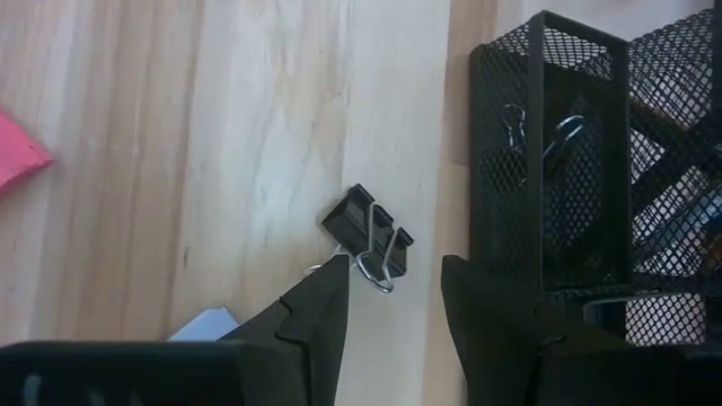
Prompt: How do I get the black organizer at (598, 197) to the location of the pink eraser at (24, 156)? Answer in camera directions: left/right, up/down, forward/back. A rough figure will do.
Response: 19cm to the left; 1cm up; 6cm back.

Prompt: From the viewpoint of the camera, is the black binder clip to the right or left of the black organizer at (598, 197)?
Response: Left.

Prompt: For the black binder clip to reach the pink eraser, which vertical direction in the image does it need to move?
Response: Up.

